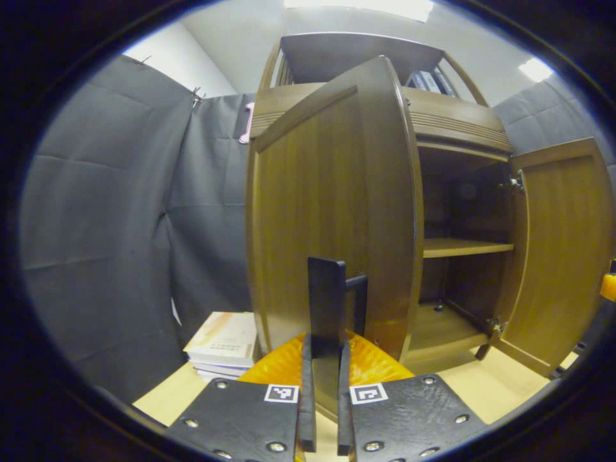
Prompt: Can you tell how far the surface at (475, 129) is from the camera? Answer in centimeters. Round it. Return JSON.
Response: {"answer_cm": 15}

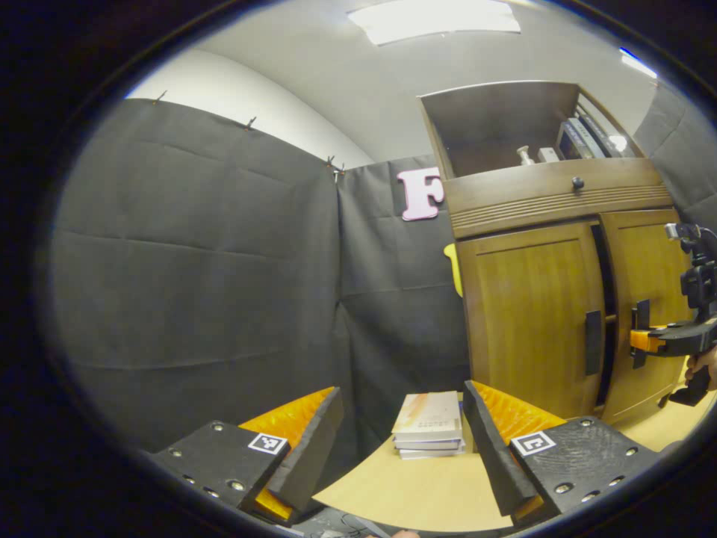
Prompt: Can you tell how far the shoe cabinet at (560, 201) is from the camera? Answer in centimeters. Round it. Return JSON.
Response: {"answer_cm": 15}

